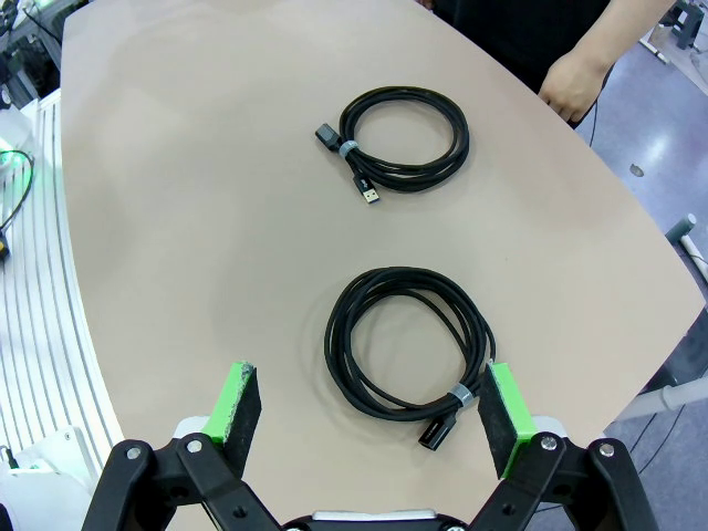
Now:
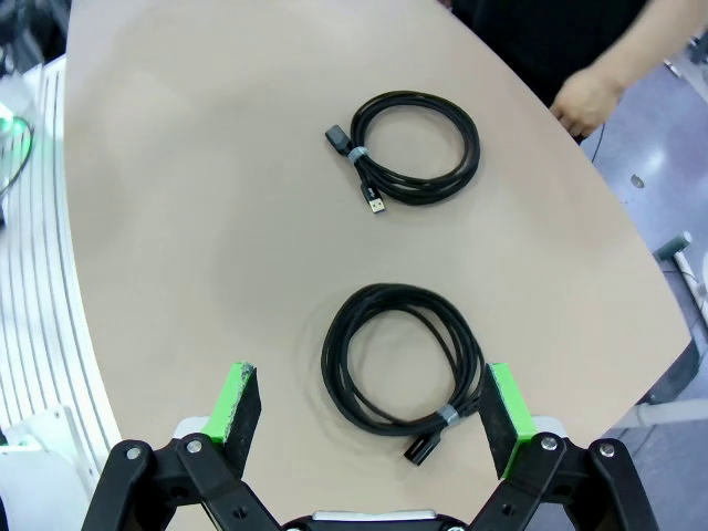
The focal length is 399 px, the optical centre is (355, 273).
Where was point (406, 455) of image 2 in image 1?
[421, 440]
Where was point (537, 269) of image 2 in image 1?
[538, 244]
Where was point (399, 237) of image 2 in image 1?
[396, 224]
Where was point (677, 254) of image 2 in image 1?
[684, 238]
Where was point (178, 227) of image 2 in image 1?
[177, 233]
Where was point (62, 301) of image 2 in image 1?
[69, 323]
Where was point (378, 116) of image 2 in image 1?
[367, 112]
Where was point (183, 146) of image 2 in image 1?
[178, 158]
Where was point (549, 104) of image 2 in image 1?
[537, 91]
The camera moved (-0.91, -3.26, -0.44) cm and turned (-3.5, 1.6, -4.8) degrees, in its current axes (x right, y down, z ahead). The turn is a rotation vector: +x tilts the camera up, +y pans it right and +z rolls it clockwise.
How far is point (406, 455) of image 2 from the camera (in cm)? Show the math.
Match in image 1: (421, 440)
Lens distortion: too large to triangulate
Estimated depth ≈ 30.0 cm
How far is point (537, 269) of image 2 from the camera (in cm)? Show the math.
Match in image 1: (538, 244)
Lens distortion: too large to triangulate
Estimated depth ≈ 37.4 cm
